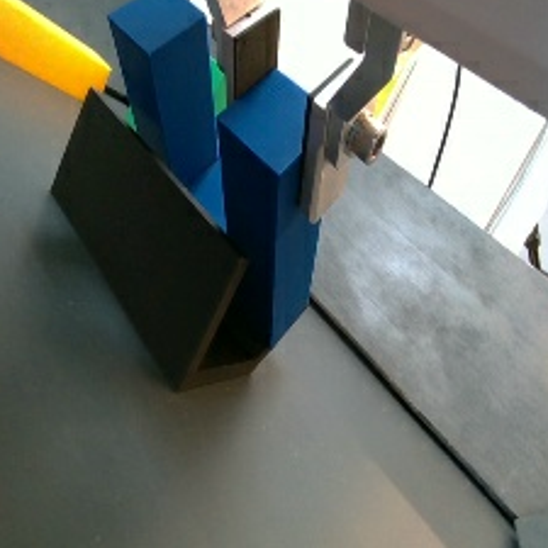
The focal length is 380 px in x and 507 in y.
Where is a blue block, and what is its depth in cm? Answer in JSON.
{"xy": [159, 37], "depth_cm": 15.4}
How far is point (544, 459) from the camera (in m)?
0.30
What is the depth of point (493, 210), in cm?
47.0
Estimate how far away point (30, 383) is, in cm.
11.1
